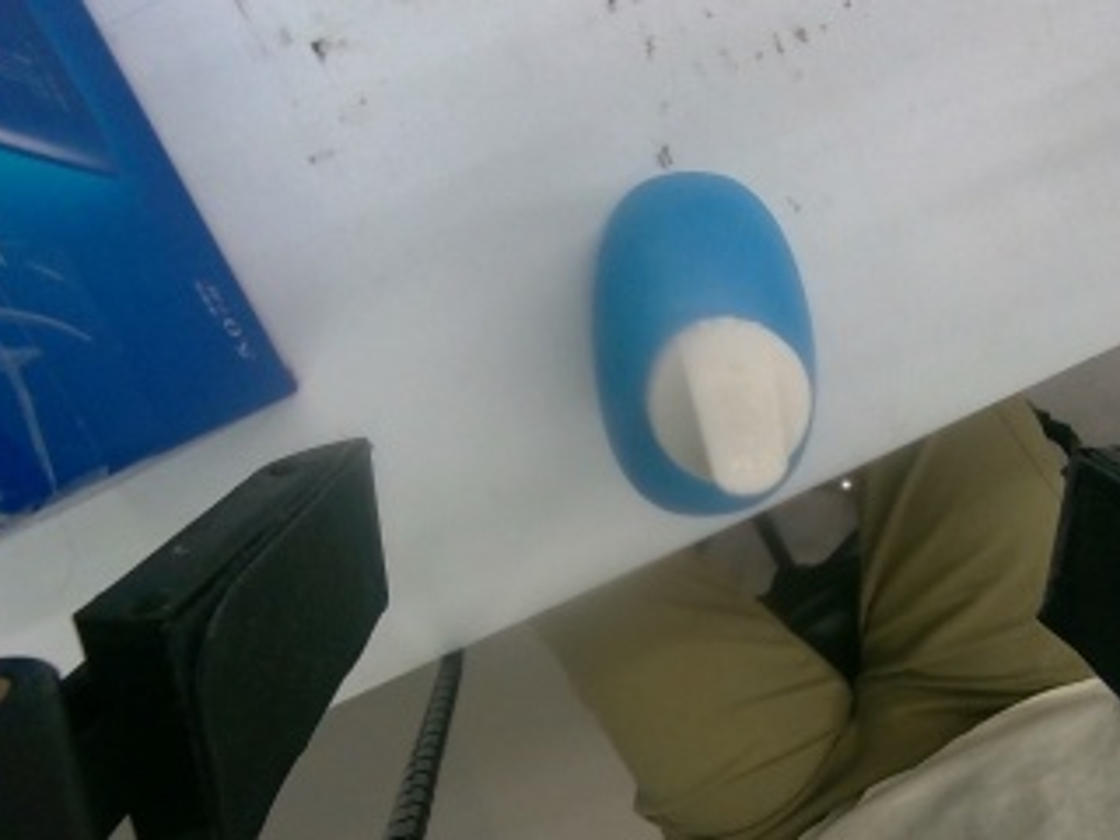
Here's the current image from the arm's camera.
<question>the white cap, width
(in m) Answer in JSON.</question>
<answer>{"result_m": 0.032}</answer>
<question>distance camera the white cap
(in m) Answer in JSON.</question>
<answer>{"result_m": 0.145}</answer>
